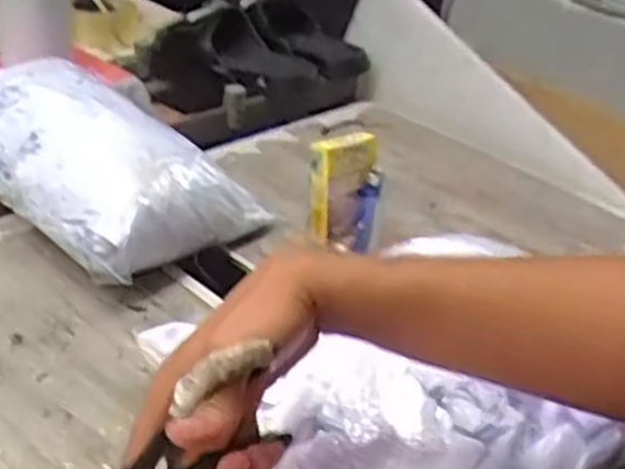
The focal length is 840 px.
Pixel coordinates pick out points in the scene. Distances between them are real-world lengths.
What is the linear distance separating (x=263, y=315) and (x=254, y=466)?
8.7 centimetres

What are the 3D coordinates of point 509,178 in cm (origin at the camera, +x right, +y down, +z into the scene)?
(22.9, -6.5, 98.5)

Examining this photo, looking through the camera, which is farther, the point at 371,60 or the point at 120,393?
the point at 371,60

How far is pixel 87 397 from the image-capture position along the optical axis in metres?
0.604

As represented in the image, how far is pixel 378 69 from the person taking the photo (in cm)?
119.2

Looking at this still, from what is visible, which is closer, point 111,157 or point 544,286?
point 544,286

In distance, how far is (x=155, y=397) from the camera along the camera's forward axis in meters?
0.418

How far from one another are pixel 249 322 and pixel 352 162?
1.139ft

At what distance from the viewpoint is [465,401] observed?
53.5cm

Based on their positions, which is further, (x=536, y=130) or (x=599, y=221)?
(x=536, y=130)

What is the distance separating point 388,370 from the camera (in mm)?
529

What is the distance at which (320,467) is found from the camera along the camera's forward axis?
20.06 inches

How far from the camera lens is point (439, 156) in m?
1.013

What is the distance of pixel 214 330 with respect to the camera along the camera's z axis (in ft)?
1.352

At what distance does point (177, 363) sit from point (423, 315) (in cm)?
12.9

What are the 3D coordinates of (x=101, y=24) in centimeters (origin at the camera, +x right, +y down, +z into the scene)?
(-29.5, -29.4, 116.2)

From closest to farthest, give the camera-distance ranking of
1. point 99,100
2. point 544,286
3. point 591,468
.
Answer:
point 544,286
point 591,468
point 99,100

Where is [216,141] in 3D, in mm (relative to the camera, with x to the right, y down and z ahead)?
(-121, -118, 1054)

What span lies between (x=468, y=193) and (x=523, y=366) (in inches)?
19.21

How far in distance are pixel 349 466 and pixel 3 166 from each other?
430 mm

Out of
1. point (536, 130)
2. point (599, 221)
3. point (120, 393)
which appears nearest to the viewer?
point (120, 393)

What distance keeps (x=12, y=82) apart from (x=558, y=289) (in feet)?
1.765

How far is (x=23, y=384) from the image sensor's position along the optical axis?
24.11 inches
